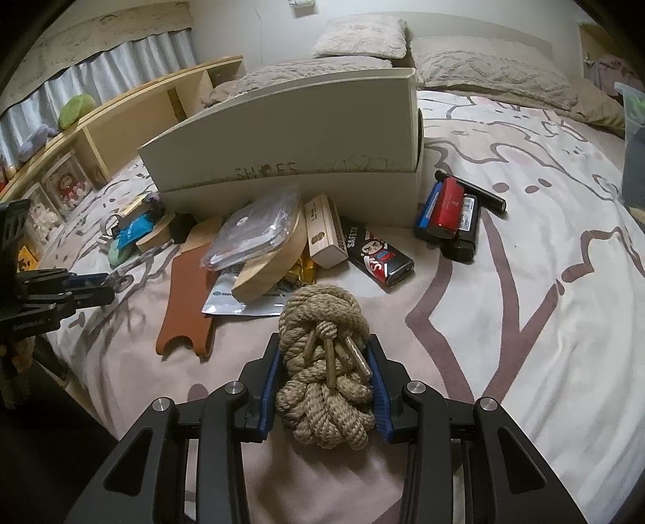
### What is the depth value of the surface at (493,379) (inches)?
Roughly 3.7 inches

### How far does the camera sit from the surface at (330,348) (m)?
Roughly 0.093 metres

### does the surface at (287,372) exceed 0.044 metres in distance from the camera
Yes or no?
Yes

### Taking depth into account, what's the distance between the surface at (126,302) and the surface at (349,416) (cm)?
Roughly 23.9 centimetres

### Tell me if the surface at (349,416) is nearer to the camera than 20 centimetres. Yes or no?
Yes

